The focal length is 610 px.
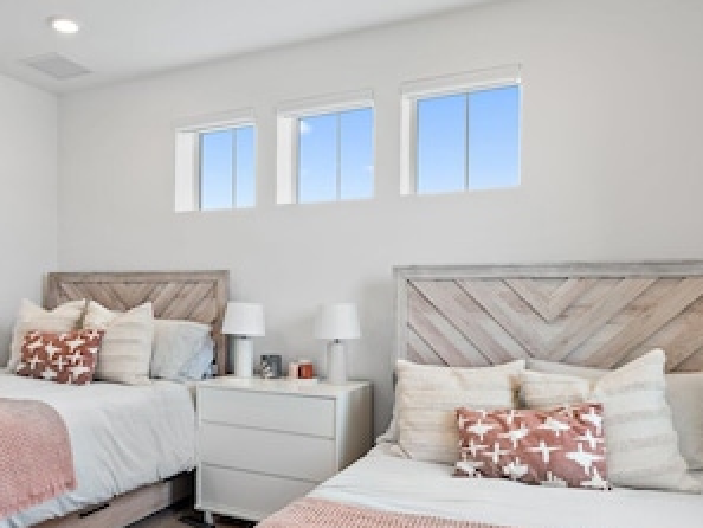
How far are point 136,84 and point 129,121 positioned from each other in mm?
252

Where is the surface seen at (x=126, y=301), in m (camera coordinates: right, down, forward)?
(-1.52, 0.26, 3.93)

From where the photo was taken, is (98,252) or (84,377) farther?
(98,252)

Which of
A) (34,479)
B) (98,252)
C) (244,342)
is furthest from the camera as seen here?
(98,252)

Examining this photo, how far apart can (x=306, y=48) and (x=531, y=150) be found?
141 centimetres

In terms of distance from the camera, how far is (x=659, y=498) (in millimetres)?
2001

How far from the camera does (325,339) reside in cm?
324

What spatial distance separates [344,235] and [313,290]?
1.17 feet

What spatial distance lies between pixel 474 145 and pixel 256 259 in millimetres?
1366

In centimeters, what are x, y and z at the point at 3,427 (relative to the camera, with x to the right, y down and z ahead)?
(-128, 60, 206)

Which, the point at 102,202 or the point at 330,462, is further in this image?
the point at 102,202

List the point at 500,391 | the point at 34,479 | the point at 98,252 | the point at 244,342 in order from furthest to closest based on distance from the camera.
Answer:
the point at 98,252 > the point at 244,342 > the point at 500,391 > the point at 34,479

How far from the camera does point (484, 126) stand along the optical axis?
11.1ft

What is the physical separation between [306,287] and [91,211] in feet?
5.83

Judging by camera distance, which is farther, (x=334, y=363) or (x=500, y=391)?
(x=334, y=363)

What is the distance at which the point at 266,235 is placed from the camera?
3.66m

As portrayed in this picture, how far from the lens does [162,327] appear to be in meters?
3.45

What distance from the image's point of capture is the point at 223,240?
12.3 feet

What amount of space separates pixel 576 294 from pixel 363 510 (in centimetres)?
165

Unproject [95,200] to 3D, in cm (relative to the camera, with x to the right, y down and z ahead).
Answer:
(-182, -45, 416)

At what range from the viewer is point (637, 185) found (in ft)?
9.90

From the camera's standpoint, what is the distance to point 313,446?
2.87 metres

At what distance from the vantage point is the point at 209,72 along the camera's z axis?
152 inches
